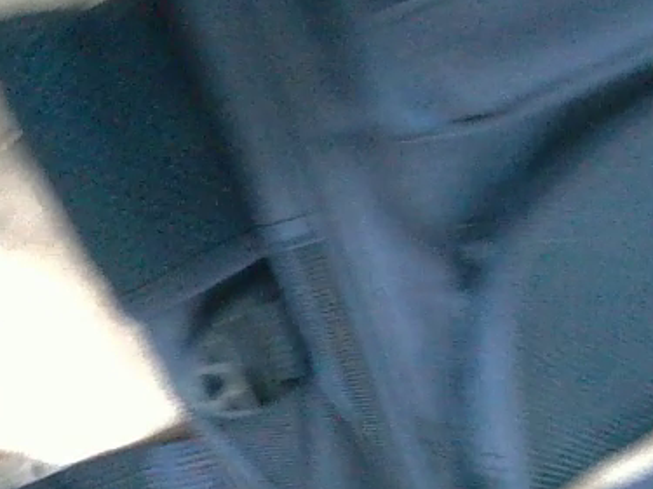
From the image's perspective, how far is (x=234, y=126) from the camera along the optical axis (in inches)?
5.46

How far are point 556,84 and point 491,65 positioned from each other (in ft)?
0.07

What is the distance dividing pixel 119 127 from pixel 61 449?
97 mm

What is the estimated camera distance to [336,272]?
15.8 cm

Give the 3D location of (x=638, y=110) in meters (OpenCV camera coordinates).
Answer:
(0.081, -0.035, 0.181)

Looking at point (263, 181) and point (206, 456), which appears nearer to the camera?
point (263, 181)

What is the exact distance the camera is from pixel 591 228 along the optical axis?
17.5cm

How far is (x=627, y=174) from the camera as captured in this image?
17.8 cm

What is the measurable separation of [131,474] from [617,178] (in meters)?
0.16

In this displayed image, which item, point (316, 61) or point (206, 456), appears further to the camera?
point (206, 456)

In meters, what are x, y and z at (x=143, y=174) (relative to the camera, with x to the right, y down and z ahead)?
(-0.039, -0.015, 0.147)

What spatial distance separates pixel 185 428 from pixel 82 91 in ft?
0.35

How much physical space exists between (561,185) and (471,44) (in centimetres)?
4.3

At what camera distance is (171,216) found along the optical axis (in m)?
0.15

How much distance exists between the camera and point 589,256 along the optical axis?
0.18 m

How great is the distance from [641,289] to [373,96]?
97 mm

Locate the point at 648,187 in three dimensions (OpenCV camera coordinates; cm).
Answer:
(8.5, -1.5, 18.2)

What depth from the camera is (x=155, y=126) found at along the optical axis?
0.479ft

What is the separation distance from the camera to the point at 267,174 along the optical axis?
0.472ft

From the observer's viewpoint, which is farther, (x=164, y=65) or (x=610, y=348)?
(x=610, y=348)

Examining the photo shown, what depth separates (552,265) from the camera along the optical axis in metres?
0.17
